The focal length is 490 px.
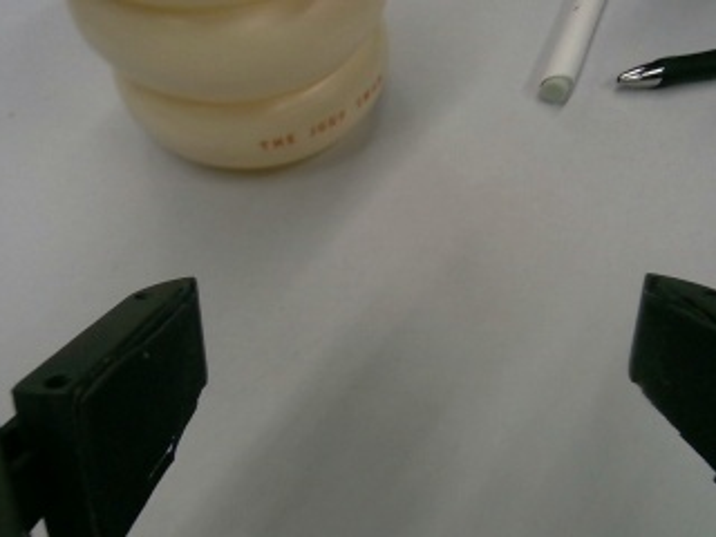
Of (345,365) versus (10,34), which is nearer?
(345,365)

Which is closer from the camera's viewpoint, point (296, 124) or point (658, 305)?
point (658, 305)

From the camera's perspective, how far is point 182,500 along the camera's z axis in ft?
0.441

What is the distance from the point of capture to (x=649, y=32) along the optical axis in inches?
8.45

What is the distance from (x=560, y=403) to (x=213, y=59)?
0.139 m

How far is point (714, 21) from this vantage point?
216mm

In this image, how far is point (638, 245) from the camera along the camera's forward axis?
166 millimetres

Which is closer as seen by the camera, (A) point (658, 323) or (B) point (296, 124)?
(A) point (658, 323)

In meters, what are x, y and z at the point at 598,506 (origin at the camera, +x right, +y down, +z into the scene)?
(0.066, 0.065, 0.131)

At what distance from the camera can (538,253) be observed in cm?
16.6

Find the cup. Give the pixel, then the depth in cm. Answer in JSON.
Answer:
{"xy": [238, 77], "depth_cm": 13.7}

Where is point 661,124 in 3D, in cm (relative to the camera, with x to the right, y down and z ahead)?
(12.1, -5.8, 19.0)

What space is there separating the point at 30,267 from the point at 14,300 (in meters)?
0.012

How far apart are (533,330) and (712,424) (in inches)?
3.13

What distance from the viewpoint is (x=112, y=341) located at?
6.8 centimetres

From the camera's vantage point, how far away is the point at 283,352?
6.01 inches

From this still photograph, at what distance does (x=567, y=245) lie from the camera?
0.167m

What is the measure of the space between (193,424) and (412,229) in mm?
94
